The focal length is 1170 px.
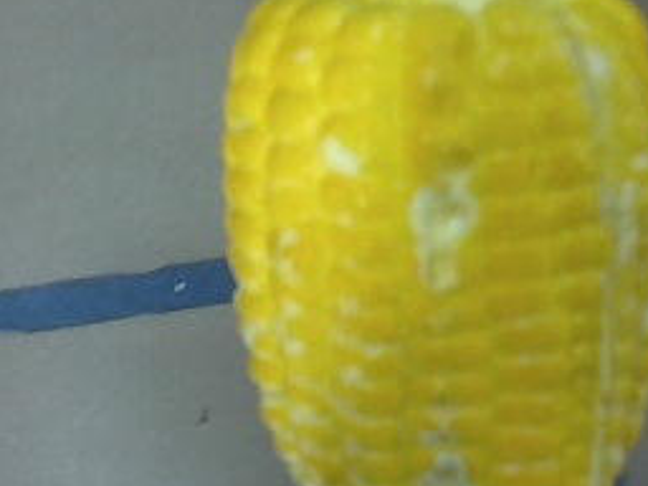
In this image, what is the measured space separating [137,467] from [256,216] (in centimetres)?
11.9

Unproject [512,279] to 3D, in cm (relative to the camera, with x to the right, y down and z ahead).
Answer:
(2.2, 0.4, 13.8)

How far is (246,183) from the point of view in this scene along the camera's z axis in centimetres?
16.7

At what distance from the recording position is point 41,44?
0.249m

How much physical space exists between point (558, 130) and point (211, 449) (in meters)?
0.147

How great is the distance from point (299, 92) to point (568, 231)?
0.038 metres

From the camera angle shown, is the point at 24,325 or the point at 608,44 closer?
the point at 608,44

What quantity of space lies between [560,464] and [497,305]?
0.028 metres

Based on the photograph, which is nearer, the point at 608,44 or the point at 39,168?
the point at 608,44

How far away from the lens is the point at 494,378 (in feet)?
0.468

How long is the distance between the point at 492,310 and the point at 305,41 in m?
0.046

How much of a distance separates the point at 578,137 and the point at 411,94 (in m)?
0.020

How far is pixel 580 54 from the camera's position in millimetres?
141

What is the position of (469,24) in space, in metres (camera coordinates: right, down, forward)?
(0.018, -0.026, 0.139)

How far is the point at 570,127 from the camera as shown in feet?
0.440

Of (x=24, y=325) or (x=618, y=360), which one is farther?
(x=24, y=325)

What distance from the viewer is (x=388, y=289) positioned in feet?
0.451

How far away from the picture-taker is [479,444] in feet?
0.471

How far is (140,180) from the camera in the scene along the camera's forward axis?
0.811 feet

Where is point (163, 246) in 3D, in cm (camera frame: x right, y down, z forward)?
(-3.4, 0.1, 24.9)

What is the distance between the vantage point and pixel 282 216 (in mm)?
145
